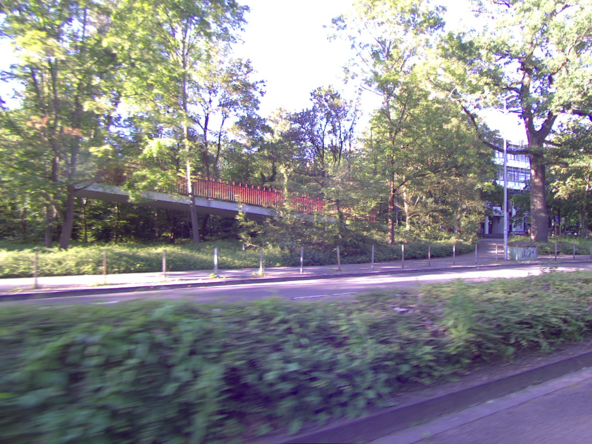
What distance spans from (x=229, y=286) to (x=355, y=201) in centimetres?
909

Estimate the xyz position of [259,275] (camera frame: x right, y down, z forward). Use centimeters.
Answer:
(-115, 167, 1187)

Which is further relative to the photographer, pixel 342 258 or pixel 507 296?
pixel 342 258

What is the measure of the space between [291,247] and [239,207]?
16.9 ft

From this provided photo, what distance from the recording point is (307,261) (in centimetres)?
1586

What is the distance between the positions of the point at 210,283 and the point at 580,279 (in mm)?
8953

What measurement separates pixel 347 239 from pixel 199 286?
8.40 metres

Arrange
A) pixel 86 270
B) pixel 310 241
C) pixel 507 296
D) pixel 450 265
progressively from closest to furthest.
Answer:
1. pixel 507 296
2. pixel 86 270
3. pixel 450 265
4. pixel 310 241

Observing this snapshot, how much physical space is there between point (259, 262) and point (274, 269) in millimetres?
1056

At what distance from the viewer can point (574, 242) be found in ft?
78.6

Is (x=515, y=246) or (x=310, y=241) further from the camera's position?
(x=515, y=246)

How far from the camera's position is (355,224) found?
1849cm

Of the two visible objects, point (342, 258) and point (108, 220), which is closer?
point (342, 258)

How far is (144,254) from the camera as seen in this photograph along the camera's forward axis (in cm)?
1406

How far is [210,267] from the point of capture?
14277 mm

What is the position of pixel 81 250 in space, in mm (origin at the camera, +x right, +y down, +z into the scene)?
(-7727, 1003, 13712)

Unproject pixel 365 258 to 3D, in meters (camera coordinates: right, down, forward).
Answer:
(3.31, 1.68, 17.23)

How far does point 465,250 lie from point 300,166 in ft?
56.3

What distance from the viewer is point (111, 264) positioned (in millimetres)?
13094

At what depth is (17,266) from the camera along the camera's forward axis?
12.1 meters

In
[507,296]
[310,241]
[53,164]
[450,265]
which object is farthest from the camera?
[310,241]

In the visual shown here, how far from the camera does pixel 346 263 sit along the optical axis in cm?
1572

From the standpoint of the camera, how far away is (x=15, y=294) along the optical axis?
9.20 metres
